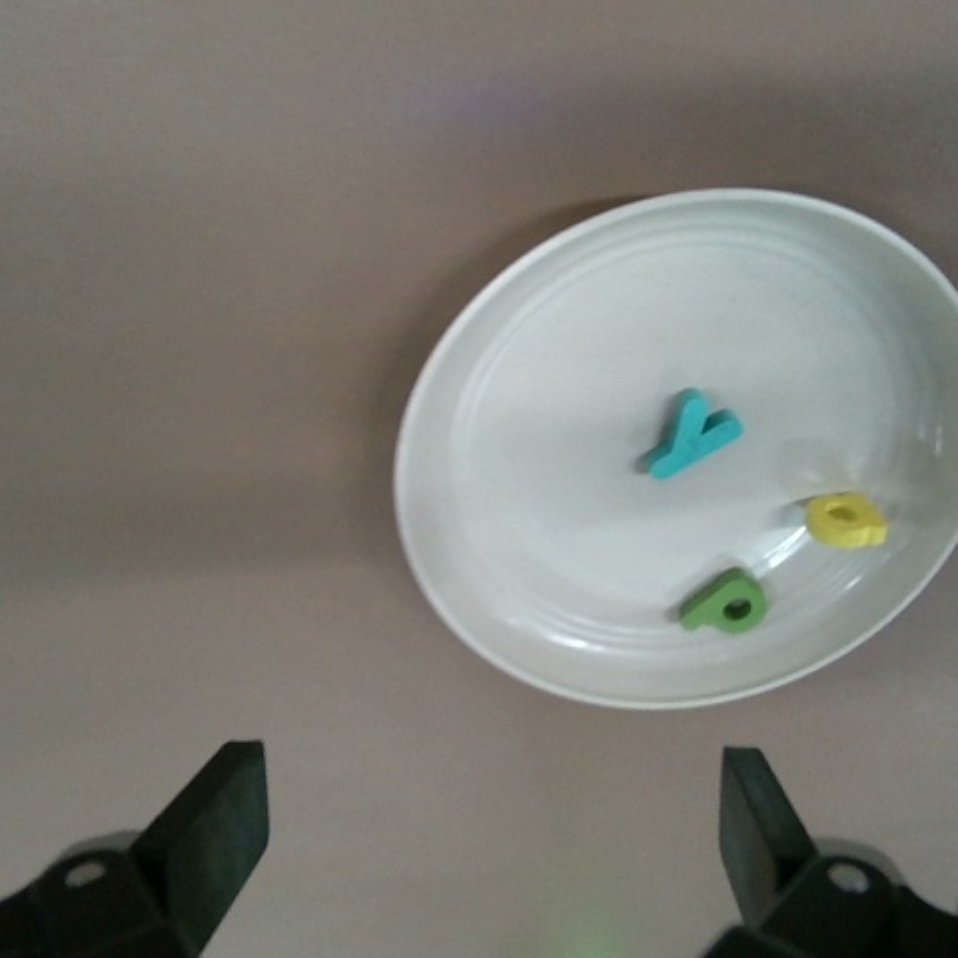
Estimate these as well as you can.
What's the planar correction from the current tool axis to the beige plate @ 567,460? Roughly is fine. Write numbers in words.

Right by seventeen millimetres, up by fifty-five millimetres

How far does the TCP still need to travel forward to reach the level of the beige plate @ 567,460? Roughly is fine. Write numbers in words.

One hundred twelve millimetres

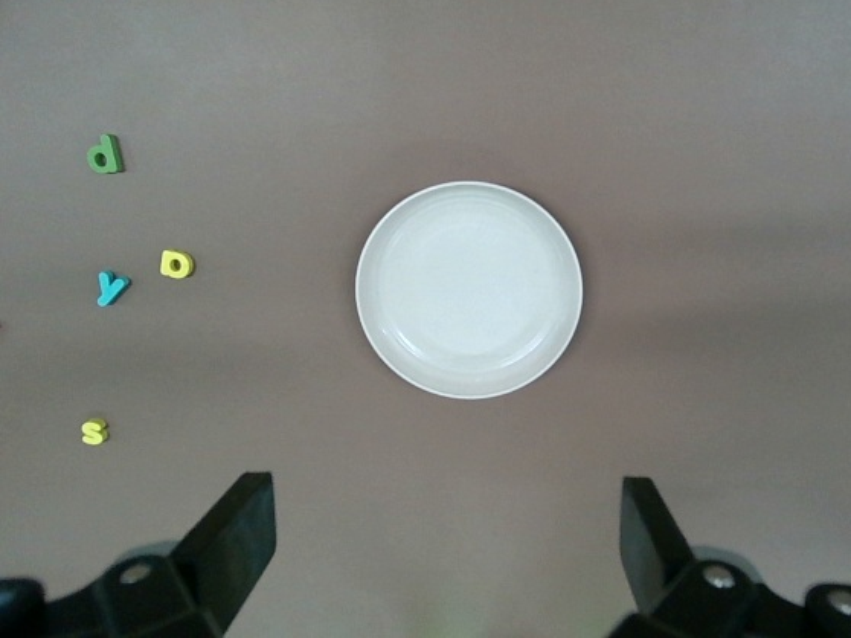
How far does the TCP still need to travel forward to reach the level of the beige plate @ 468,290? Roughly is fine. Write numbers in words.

Three hundred seventy-five millimetres

